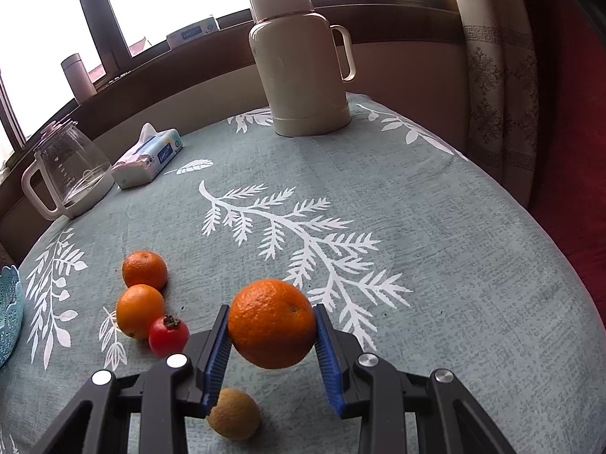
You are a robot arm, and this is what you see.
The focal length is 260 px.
If a hand at the photo's centre reaches for the red tomato @ (168,332), does it go right or left?
A) left
B) right
A)
In a camera frame with z pointing forward, is the z-offset from the orange @ (271,317) to the red tomato @ (168,332) positive or negative?
A) positive
B) negative
A)
Someone behind the camera has a finger on the orange @ (271,317). Should I tell them to slide it right or left to reach the red tomato @ (168,332)?
A) left
B) right
A)
